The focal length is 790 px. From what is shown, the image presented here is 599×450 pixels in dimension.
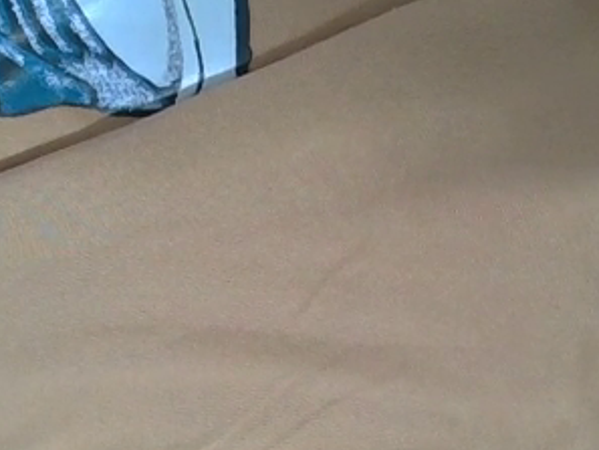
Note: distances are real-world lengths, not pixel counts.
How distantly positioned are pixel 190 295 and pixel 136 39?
0.048 meters

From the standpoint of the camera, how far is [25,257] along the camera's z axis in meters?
0.150

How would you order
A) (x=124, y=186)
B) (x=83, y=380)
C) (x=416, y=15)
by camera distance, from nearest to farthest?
(x=416, y=15) → (x=124, y=186) → (x=83, y=380)

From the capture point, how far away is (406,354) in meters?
0.145

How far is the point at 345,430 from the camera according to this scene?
0.156 m

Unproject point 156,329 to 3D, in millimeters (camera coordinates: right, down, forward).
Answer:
(-28, 21, 153)

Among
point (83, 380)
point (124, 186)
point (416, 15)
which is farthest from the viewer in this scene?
point (83, 380)

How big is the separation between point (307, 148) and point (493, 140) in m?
0.029

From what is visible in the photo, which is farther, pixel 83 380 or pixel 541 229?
pixel 83 380

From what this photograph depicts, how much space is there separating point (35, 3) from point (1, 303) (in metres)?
0.062

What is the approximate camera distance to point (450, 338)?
14.2 centimetres

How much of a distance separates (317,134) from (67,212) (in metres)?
0.049

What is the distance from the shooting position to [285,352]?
0.494 feet

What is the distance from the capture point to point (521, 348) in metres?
0.140

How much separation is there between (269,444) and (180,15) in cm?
8.7

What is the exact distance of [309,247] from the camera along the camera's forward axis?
139 millimetres

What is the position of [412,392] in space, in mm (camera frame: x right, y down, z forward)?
(21, 32, 149)

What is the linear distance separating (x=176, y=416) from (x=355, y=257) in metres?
0.055

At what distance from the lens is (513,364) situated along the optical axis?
5.60 inches

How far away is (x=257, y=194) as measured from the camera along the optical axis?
136 mm

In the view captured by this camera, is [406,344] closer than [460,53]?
No

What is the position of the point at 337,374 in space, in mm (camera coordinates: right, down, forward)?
(7, 29, 150)

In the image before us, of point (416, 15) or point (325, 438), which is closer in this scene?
point (416, 15)
